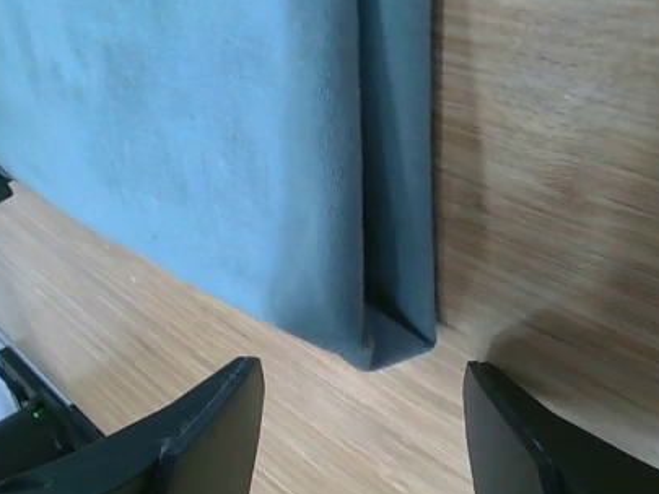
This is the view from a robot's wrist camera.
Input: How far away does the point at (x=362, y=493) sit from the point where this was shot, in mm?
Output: 217
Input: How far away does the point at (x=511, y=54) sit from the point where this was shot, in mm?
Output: 110
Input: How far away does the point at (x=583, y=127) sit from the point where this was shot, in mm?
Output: 105
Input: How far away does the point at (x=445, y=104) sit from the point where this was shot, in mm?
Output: 124
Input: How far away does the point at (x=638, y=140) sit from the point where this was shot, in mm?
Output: 99
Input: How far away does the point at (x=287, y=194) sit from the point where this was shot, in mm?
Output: 142
